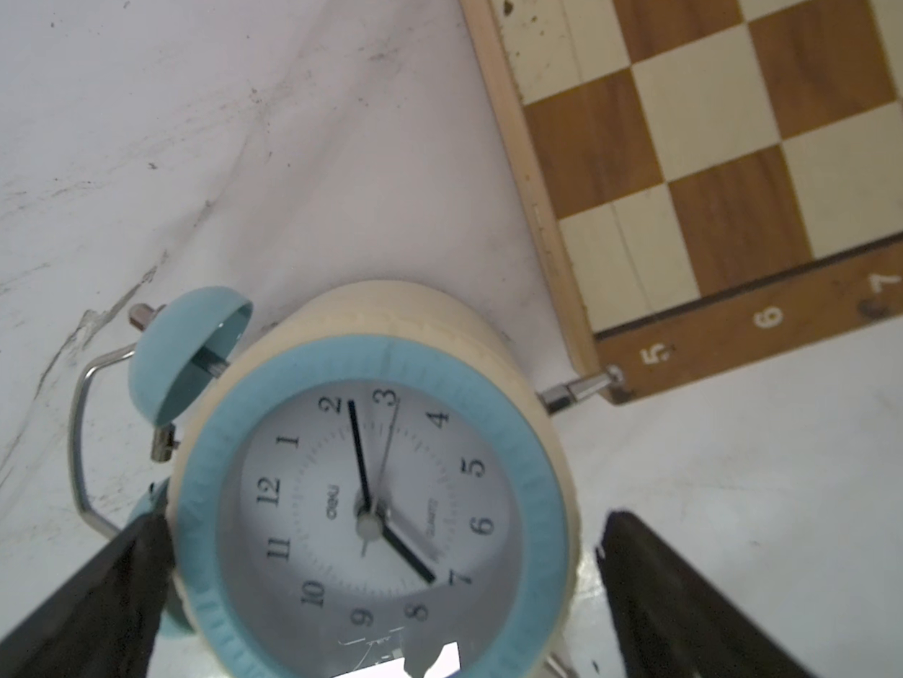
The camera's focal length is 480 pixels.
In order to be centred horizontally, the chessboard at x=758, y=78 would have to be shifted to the left.
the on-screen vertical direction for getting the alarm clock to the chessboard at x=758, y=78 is up
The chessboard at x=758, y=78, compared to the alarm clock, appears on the right side in the image.
